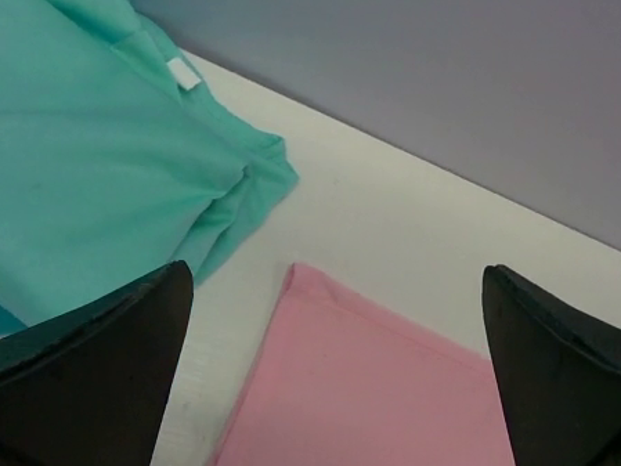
camera range to the mint green t-shirt at (x=56, y=150) - 315 millimetres
estimated depth of the spot at (x=284, y=443) - 359 millimetres
the spot at (x=338, y=62) vs the spot at (x=389, y=7) depth delta - 61 millimetres
viewer distance to the spot at (x=140, y=79) - 357 millimetres
the spot at (x=38, y=94) depth estimate - 324 millimetres
estimated depth of the spot at (x=220, y=250) - 377 millimetres
real distance the mint green t-shirt at (x=56, y=150) to the spot at (x=38, y=94) - 38 millimetres
the spot at (x=429, y=172) distance from lens - 457 millimetres
